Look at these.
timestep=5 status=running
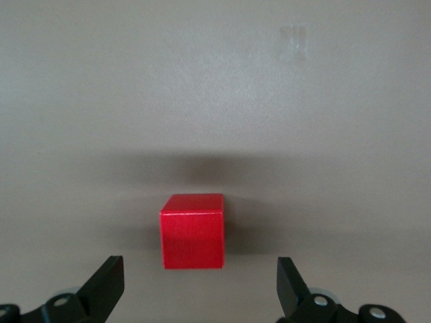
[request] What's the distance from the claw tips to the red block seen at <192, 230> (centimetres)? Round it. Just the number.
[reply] 4
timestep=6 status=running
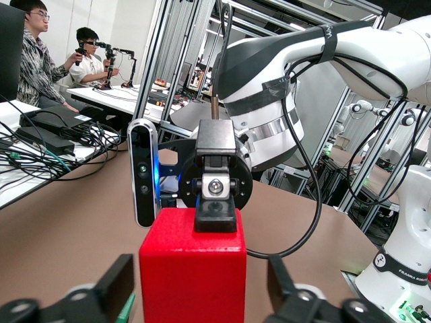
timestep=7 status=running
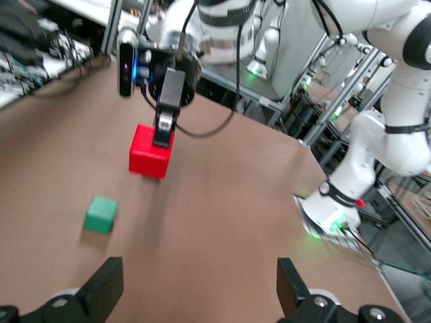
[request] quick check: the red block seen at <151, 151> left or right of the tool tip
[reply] left
